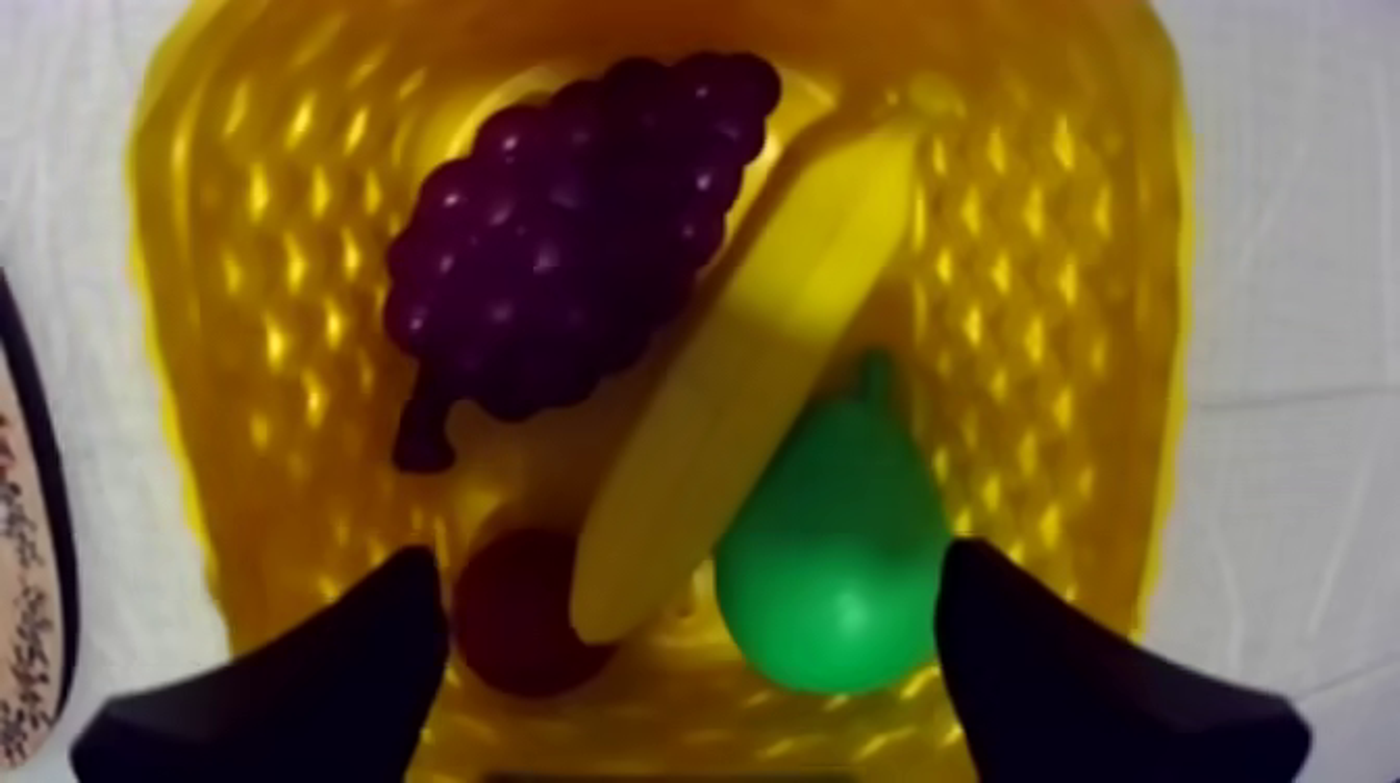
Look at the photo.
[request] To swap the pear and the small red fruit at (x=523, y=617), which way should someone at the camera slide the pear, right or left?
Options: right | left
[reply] left
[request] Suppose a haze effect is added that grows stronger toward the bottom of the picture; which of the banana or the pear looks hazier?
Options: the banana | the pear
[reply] the pear
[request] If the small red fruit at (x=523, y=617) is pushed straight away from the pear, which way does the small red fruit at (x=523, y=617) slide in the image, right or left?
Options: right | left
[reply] left
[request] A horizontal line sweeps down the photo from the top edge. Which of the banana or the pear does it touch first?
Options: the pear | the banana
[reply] the banana
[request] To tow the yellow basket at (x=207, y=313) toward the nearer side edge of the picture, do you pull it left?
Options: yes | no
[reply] yes
